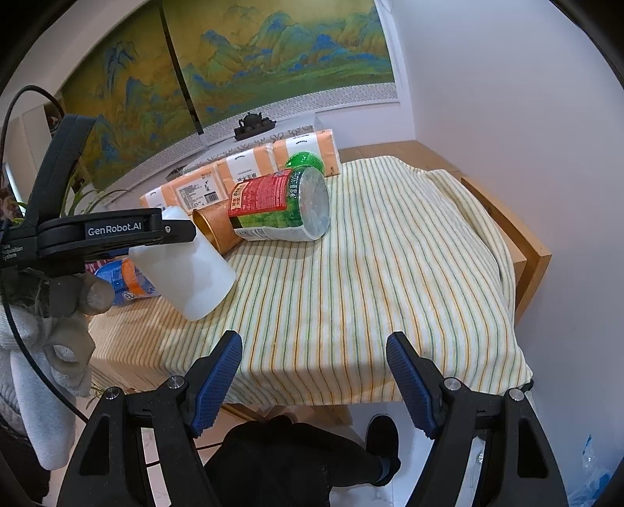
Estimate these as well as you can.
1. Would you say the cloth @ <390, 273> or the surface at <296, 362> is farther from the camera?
The cloth @ <390, 273>.
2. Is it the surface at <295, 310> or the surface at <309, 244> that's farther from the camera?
The surface at <309, 244>.
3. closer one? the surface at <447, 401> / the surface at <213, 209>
The surface at <447, 401>.
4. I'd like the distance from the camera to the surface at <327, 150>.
Approximately 38.7 cm.
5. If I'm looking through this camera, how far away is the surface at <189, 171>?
Approximately 103.8 cm.
